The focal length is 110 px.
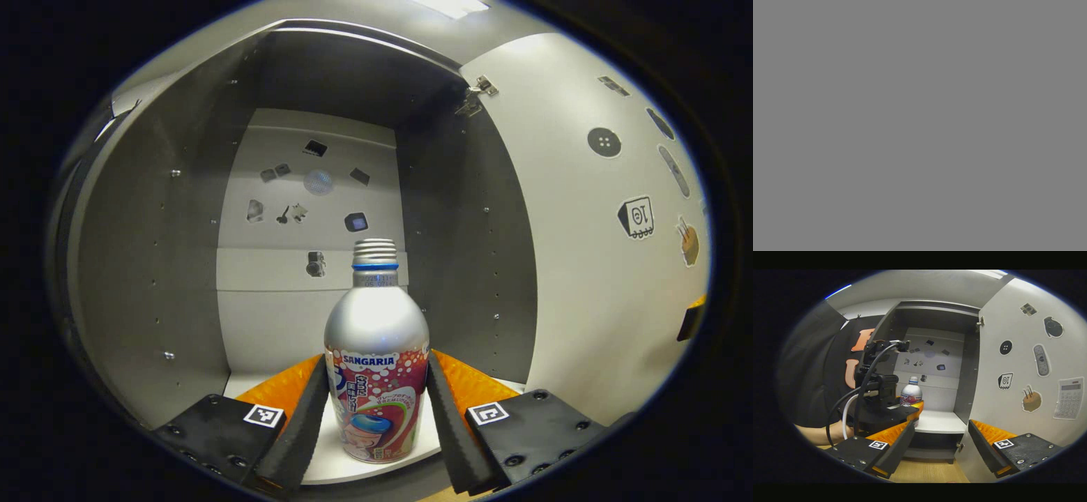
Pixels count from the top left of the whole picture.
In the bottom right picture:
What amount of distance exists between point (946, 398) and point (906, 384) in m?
0.251

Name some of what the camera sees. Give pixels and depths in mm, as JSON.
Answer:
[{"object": "open cabinet door", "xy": [1030, 366], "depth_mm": 103}]

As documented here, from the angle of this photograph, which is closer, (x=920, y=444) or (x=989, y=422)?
(x=989, y=422)

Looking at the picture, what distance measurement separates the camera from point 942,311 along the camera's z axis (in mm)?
420

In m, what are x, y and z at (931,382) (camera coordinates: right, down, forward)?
(0.065, 0.035, 0.633)

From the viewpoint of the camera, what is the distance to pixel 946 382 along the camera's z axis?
626 millimetres

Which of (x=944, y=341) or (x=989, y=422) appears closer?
(x=989, y=422)

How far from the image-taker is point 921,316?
50.7cm

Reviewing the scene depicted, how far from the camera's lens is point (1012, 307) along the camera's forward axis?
0.131 metres

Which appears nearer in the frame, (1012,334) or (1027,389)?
(1027,389)

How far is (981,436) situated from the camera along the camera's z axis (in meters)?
0.087

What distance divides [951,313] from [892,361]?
0.413m

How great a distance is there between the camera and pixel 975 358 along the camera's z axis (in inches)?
15.69

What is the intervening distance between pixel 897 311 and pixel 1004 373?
51.7cm

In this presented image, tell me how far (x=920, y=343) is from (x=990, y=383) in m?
0.528

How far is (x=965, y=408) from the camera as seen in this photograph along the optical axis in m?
0.422

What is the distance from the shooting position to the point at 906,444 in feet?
0.351

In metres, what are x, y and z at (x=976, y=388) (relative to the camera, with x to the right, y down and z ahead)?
(0.177, 0.040, 0.311)
